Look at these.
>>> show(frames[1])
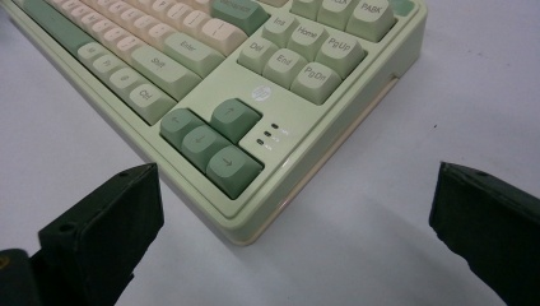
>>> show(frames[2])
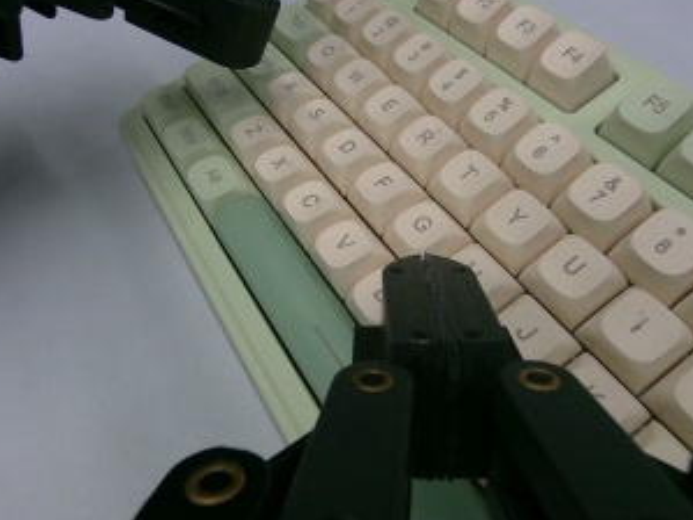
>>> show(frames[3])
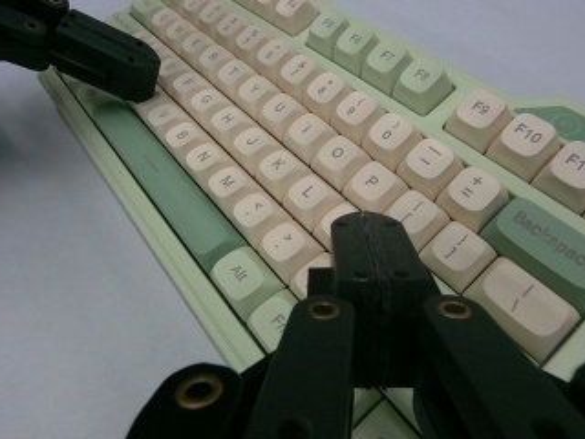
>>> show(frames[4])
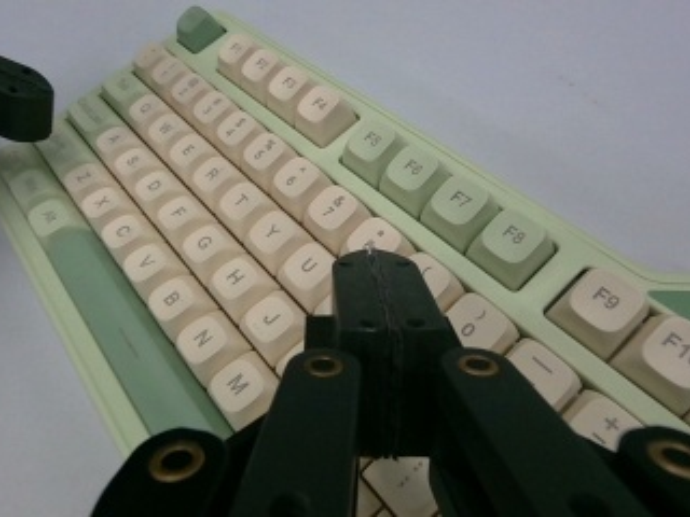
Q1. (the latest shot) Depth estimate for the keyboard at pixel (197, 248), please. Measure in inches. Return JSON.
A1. {"result_in": 6.1}

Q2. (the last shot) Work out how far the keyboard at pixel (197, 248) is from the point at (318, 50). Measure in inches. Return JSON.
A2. {"result_in": 6.0}

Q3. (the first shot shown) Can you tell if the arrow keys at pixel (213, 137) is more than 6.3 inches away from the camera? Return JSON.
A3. {"result": false}

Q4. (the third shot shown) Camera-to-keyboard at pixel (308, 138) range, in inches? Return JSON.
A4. {"result_in": 6.3}

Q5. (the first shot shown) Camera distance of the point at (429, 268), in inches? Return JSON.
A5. {"result_in": 4.2}

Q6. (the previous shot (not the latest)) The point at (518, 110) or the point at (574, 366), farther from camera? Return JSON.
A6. {"result": "point at (518, 110)"}

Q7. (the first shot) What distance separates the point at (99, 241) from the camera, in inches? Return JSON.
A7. {"result_in": 2.4}

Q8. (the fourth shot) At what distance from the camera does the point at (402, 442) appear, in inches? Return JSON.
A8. {"result_in": 3.0}

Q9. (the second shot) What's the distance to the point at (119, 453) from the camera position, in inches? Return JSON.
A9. {"result_in": 5.9}

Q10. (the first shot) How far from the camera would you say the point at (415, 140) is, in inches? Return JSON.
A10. {"result_in": 5.4}

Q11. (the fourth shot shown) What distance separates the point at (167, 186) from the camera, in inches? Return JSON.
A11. {"result_in": 6.8}

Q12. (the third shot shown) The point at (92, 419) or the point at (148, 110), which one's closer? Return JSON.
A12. {"result": "point at (92, 419)"}

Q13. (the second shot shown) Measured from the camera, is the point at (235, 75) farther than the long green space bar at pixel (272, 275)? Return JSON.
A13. {"result": true}

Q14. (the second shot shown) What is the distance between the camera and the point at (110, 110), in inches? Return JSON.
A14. {"result_in": 9.5}

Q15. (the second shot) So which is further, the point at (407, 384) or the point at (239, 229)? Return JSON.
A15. {"result": "point at (239, 229)"}

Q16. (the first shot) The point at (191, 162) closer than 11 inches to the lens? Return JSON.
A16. {"result": true}

